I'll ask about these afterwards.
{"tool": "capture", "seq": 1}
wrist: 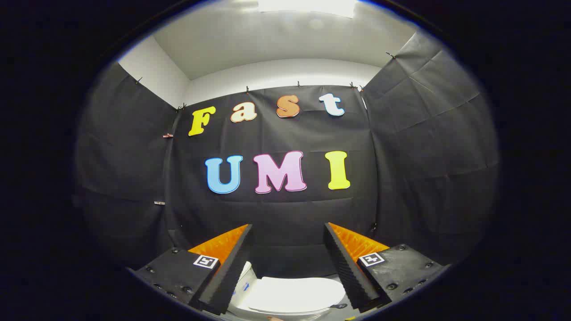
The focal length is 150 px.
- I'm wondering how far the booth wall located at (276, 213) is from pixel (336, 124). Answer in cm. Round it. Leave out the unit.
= 91
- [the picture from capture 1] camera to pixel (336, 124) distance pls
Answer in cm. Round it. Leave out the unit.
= 111
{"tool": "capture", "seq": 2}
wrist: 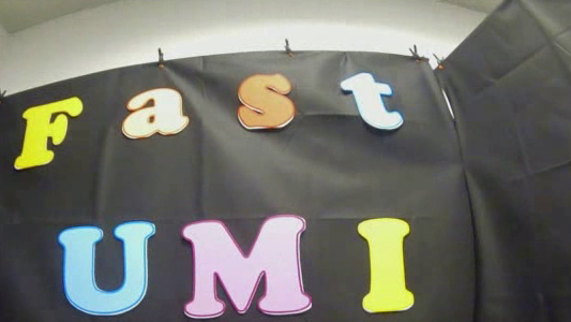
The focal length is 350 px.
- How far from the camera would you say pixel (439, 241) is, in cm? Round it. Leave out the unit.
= 102
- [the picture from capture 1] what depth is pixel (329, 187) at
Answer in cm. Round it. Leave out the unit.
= 96
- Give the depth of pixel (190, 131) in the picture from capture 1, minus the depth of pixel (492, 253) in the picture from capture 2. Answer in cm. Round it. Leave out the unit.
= 16
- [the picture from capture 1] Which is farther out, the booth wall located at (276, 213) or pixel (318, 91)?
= pixel (318, 91)
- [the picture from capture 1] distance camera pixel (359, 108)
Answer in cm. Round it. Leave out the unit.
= 114
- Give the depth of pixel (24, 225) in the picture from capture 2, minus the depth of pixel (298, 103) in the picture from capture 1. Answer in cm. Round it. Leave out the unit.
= -28
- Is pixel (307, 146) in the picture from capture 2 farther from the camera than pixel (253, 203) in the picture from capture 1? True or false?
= true
